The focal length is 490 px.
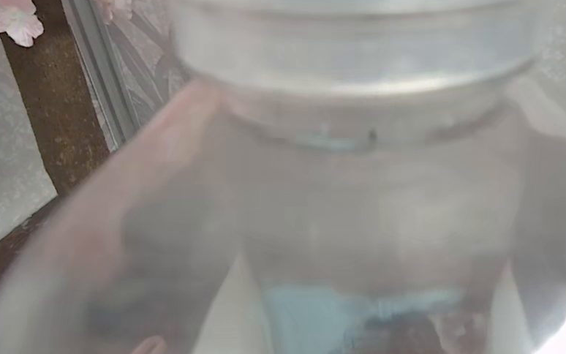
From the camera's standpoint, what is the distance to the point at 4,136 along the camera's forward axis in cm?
72.0

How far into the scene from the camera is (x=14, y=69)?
1.528ft

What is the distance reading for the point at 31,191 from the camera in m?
0.755

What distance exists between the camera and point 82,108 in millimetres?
488

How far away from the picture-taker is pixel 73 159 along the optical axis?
495 millimetres

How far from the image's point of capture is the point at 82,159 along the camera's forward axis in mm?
498

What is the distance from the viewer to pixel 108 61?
82.8cm
